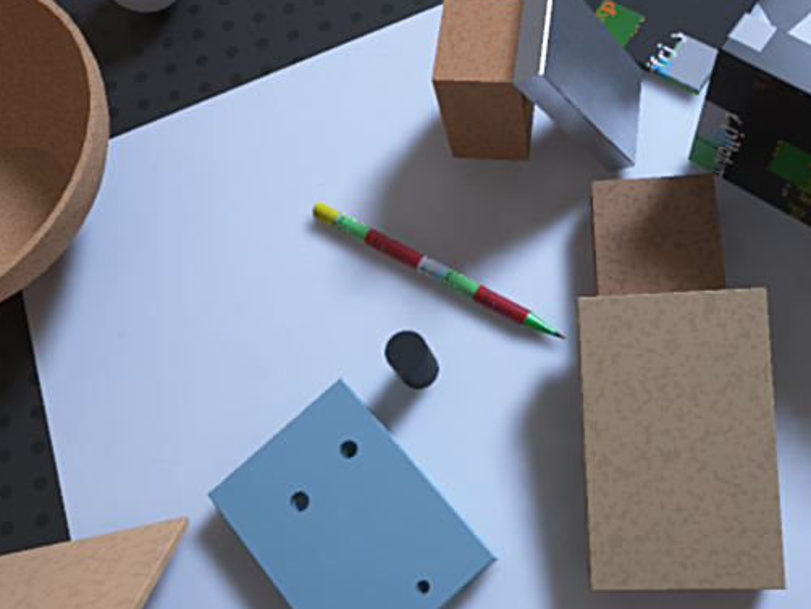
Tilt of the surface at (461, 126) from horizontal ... 90 deg
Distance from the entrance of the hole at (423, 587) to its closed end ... 0.8 centimeters
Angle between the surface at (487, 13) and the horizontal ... 0 deg
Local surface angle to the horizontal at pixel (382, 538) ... 0 deg
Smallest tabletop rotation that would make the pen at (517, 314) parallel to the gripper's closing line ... 33 deg
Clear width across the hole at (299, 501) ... 0.8 centimeters
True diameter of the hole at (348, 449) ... 0.8 centimeters
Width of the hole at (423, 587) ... 0.5 centimeters
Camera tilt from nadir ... 23 deg
